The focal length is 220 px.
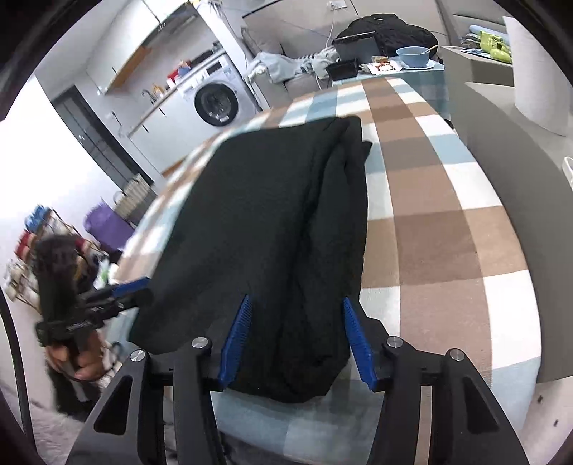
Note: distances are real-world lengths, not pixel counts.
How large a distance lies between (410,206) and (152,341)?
0.284 metres

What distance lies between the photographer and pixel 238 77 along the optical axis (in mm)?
1485

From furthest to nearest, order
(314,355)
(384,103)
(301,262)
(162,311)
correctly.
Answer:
(384,103) → (162,311) → (301,262) → (314,355)

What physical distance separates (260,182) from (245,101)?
1.985m

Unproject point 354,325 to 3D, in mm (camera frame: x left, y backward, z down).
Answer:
(-27, -92, 36)

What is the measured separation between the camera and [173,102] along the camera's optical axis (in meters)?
1.713

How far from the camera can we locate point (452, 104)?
56.5 cm

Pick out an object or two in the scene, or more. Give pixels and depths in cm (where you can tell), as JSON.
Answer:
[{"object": "grey counter", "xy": [501, 150]}, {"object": "garment", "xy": [272, 221], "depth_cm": 16.9}]

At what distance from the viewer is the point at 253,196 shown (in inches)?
8.03

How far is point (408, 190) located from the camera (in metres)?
0.175

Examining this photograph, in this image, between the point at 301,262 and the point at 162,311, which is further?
the point at 162,311

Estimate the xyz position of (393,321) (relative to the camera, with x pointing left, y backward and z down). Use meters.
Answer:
(-0.063, -0.122, 0.048)

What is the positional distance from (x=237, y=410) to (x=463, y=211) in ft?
0.772

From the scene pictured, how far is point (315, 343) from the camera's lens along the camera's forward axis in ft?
0.371

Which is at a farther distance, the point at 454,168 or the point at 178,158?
the point at 178,158

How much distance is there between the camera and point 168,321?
0.185m

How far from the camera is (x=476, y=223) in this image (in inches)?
4.98

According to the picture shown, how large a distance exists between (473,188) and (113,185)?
234.7 centimetres
